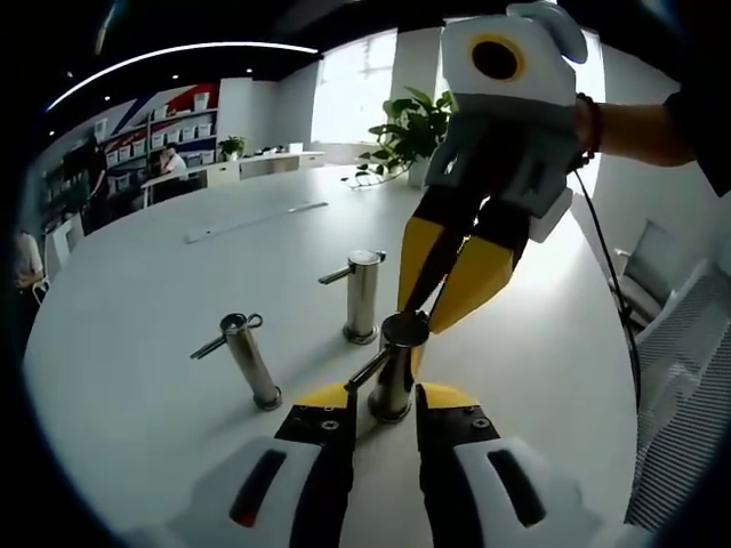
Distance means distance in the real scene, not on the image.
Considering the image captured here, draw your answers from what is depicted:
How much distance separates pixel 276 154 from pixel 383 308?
352.7 cm

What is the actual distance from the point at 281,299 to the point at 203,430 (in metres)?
0.136

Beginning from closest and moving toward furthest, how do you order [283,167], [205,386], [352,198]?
1. [205,386]
2. [352,198]
3. [283,167]

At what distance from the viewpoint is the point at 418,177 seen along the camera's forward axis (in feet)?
2.438

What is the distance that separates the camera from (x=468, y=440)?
0.061 metres

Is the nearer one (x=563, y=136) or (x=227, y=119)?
(x=563, y=136)

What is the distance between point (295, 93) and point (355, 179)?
4.756 metres

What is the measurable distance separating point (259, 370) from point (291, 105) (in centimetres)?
544.4

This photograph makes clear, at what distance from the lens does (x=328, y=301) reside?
21.2 centimetres

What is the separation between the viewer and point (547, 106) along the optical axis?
0.077 m

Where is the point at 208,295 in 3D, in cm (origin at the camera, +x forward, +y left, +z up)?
(19.8, 17.4, -1.7)

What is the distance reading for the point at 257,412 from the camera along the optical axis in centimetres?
11.3

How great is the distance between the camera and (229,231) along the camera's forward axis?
34.0 cm

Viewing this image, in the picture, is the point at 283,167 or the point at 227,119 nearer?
the point at 283,167

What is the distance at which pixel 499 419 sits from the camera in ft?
0.398

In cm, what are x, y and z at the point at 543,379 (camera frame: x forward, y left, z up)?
(14.7, -12.7, -7.9)

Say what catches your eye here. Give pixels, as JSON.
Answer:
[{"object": "thin cotter pin", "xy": [366, 368]}]

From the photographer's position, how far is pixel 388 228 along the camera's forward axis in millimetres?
386
